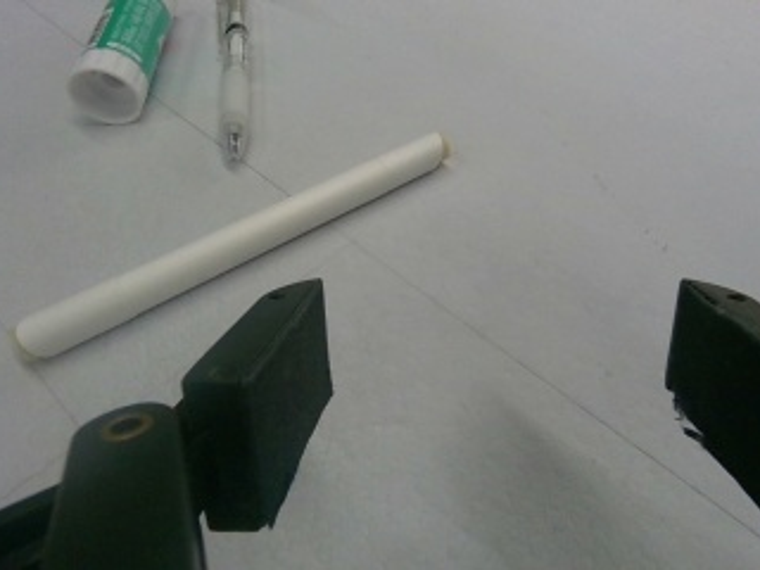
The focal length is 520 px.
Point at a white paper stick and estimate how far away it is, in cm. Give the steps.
Location: (229, 245)
Edge pixels: (20, 347), (442, 140)
Span in pixels = sqrt((442 - 20)**2 + (347 - 140)**2) = 470 px
Actual span ~ 14.5 cm
Depth = focal length * actual span / span in pixels = 520 * 14.5 / 470 = 16.0 cm
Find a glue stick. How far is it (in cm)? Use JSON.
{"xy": [122, 53], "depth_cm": 20.3}
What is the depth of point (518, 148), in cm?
21.2
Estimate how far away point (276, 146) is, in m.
0.208
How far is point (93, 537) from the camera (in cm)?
4.7
